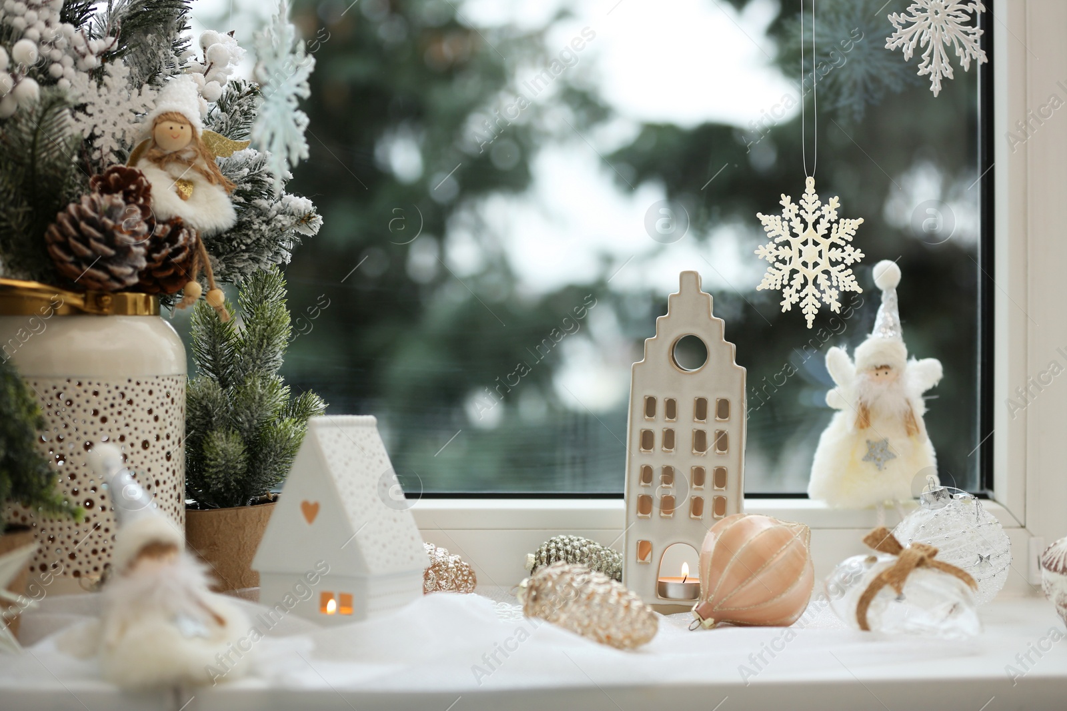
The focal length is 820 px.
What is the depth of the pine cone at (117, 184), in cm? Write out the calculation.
Opposite edges: (90, 178), (152, 215)
Physical span: about 6.8 cm
Span in pixels = sqrt((152 - 90)^2 + (215 - 178)^2) = 72 px
Depth = focal length * physical span / span in pixels = 820 * 6.8 / 72 = 77.4 cm
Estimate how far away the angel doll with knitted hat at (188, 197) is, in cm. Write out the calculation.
Opposite edges: (183, 74), (227, 320)
Physical span: about 25.7 cm
Span in pixels = sqrt((227 - 183)^2 + (320 - 74)^2) = 250 px
Depth = focal length * physical span / span in pixels = 820 * 25.7 / 250 = 84.3 cm
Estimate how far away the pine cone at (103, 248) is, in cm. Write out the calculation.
Opposite edges: (45, 236), (149, 236)
Physical span: about 9.6 cm
Span in pixels = 149 - 45 = 104 px
Depth = focal length * physical span / span in pixels = 820 * 9.6 / 104 = 75.7 cm
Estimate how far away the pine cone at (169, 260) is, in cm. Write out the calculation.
Opposite edges: (179, 217), (155, 293)
Physical span: about 7.9 cm
Span in pixels = sqrt((179 - 155)^2 + (293 - 217)^2) = 80 px
Depth = focal length * physical span / span in pixels = 820 * 7.9 / 80 = 81.0 cm
